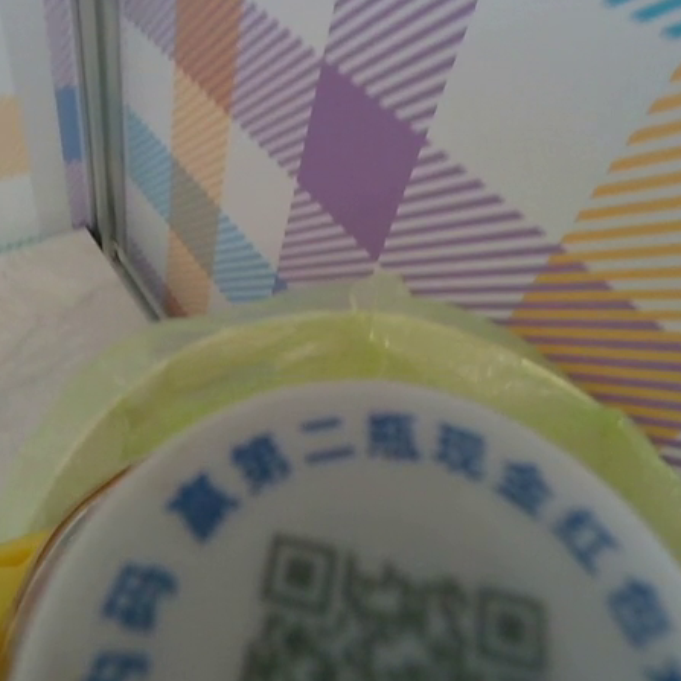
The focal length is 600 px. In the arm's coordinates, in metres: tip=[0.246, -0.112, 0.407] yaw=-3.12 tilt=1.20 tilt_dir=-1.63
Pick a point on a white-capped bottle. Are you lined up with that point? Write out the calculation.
White-capped bottle: pixel (402, 543)
Spot straight below the gripper: (282, 556)
Offset right in the picture ≈ 0.004 m
Offset up in the picture ≈ -0.014 m, after correcting for the viewing angle (in raw pixels, the point is above the landing spot)
Picture right, in the arm's axes = (cos(yaw), sin(yaw)) = (cos(-3.12), sin(-3.12)) = (-1.000, -0.022)
Picture up, in the arm's axes = (-sin(yaw), cos(yaw)) = (0.022, -1.000)
Move = offset right × picture right + offset up × picture up = 0.004 × (-1.000, -0.022) + (-0.014) × (0.022, -1.000) = (-0.004, 0.014) m
Target = tip + move = (0.246, -0.112) + (-0.004, 0.014) = (0.242, -0.098) m
Length of the move = √((-0.004)² + 0.014²) = 0.015 m
Lined up (within 0.02 m)? 0.015 < 0.02, so yes
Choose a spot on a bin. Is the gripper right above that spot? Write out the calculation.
Bin: pixel (433, 337)
Spot straight below the gripper: (282, 556)
Offset right in the picture ≈ 0.088 m
Offset up in the picture ≈ 0.141 m
Picture right, in the arm's axes = (cos(yaw), sin(yaw)) = (cos(-3.12), sin(-3.12)) = (-1.000, -0.022)
Picture up, in the arm's axes = (-sin(yaw), cos(yaw)) = (0.022, -1.000)
Move = offset right × picture right + offset up × picture up = 0.088 × (-1.000, -0.022) + 0.141 × (0.022, -1.000) = (-0.085, -0.143) m
Target = tip + move = (0.246, -0.112) + (-0.085, -0.143) = (0.161, -0.255) m
Length of the move = √((-0.085)² + (-0.143)²) = 0.166 m
Lined up (within 0.02 m)? 0.166 ≥ 0.02, so no
